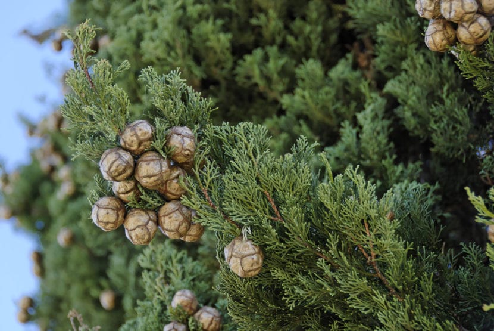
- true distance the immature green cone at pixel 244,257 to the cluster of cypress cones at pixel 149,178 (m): 0.088
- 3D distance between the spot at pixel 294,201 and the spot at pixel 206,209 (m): 0.065
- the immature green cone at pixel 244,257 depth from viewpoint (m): 0.578
